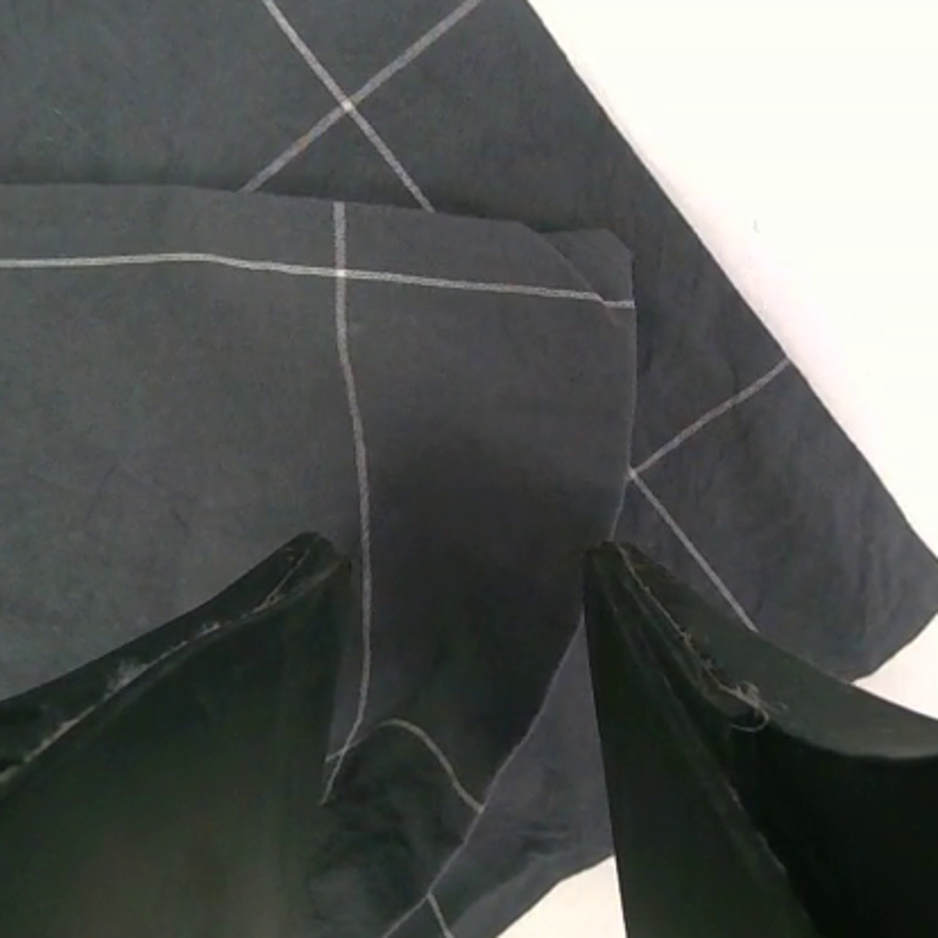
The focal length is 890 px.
How much more forward travel do the fingers need to be level with the fabric seen at (73, 370)? Answer in cm. Answer in JSON.
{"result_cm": 2.8}
How far should you strafe to line up with the fabric seen at (73, 370)? Answer in cm. Answer in JSON. Count right as positive.
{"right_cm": -6.9}
